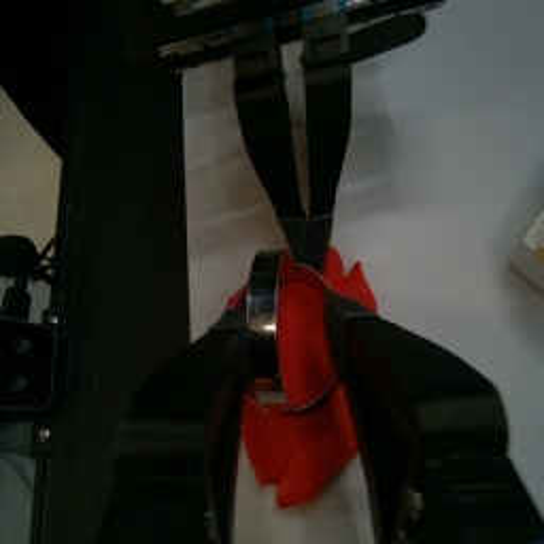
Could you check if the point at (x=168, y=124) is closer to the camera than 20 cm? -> No
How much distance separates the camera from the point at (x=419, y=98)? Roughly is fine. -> 22 cm
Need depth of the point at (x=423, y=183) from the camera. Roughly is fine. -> 20 cm
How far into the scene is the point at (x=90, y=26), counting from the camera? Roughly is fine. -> 33 cm
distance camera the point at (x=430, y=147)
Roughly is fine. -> 21 cm
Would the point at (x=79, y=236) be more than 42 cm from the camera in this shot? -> No
